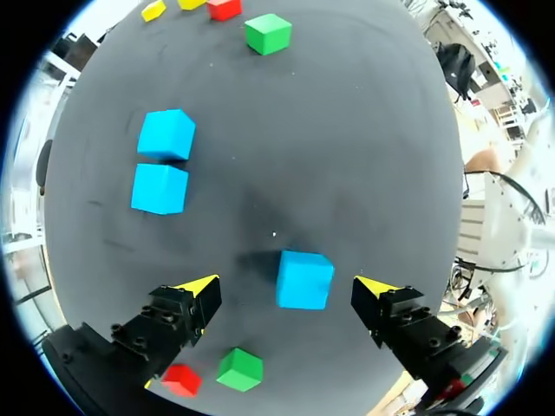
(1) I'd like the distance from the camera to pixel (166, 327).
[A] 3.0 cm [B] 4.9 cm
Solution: B
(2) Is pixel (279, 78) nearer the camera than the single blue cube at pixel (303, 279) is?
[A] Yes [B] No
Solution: B
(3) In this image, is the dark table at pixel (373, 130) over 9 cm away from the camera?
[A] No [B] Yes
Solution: B
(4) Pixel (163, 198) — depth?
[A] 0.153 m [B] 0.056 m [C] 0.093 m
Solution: C
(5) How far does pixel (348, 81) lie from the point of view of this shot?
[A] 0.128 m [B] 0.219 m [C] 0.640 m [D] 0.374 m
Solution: A
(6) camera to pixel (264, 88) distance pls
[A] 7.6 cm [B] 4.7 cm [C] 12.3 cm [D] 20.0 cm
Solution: C
